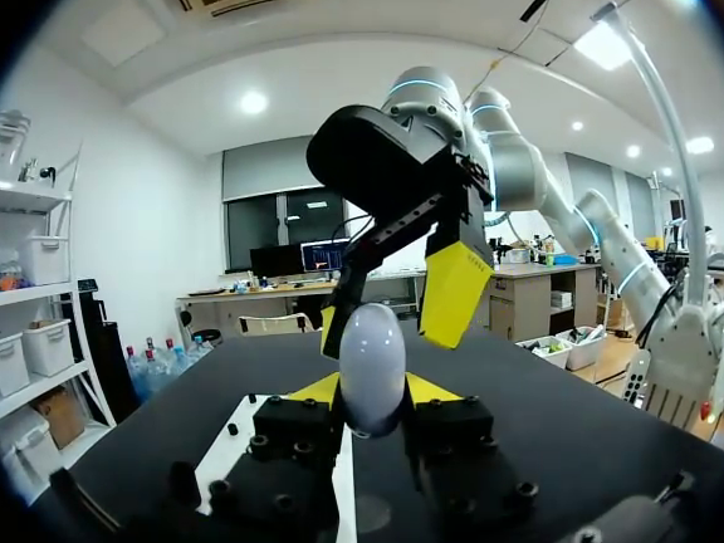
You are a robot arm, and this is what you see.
1. the depth at the spot at [279, 230]?
A. 14.53 m
B. 6.68 m
C. 31.63 m
D. 3.07 m
D
2. The pale oval earbud case located at [372, 345] is less than 0.04 m from camera, true?
A. Yes
B. No
B
3. Report the depth value at the spot at [322, 211].
A. 3.08 m
B. 5.70 m
C. 1.66 m
D. 0.90 m
A
4. Is the spot at [287, 287] or the spot at [402, 263] the nearer one?
A. the spot at [402, 263]
B. the spot at [287, 287]
B
